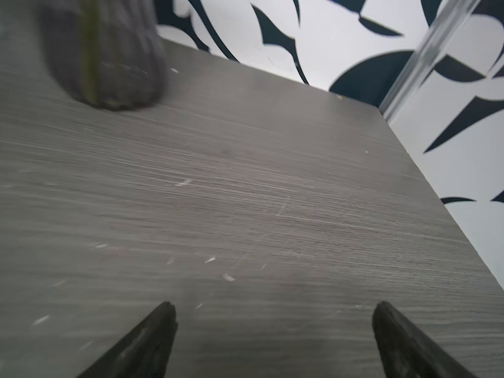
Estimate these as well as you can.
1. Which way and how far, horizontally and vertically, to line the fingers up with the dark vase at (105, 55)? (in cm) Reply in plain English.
That's 15.8 cm left and 10.5 cm up.
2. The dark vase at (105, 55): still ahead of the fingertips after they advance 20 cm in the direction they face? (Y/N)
N
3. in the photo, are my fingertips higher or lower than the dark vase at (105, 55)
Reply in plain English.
In the photo, the fingertips appear lower than the dark vase at (105, 55).
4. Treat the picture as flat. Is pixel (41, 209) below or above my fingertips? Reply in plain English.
In the picture, pixel (41, 209) is above the fingertips.
